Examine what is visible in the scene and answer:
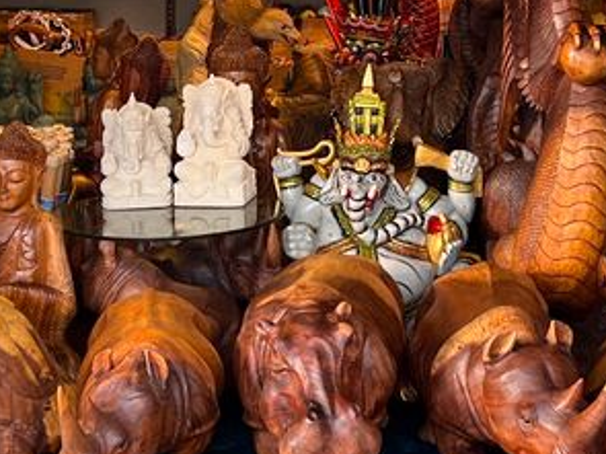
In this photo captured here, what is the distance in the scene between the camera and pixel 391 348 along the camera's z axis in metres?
4.31

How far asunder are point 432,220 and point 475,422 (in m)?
1.17

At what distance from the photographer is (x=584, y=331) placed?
16.4ft

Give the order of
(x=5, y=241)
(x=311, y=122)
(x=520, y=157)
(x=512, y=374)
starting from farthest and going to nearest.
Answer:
1. (x=311, y=122)
2. (x=520, y=157)
3. (x=5, y=241)
4. (x=512, y=374)

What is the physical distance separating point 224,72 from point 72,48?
369 centimetres

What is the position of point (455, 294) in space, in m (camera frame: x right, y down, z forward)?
(0.41, 0.18, 4.51)

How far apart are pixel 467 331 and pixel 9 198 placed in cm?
142

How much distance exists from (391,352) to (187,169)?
1.37 meters

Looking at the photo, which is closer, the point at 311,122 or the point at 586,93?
the point at 586,93

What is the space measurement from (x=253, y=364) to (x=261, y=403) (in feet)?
0.32

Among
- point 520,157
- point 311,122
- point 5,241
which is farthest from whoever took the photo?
point 311,122

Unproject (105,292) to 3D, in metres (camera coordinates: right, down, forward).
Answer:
(-0.57, 0.19, 4.85)

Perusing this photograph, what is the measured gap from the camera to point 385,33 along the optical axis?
6868 mm

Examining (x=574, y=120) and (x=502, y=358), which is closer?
(x=502, y=358)

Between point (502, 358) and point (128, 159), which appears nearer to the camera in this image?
point (502, 358)

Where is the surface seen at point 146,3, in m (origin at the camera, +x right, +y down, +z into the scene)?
(-0.91, -1.31, 9.78)

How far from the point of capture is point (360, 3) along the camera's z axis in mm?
7761

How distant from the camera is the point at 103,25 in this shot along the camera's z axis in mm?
9822

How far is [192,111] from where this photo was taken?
17.5ft

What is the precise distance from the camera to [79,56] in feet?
30.1

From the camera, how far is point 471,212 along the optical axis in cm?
520

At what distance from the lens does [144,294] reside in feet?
14.4

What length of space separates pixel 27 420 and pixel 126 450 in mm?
243
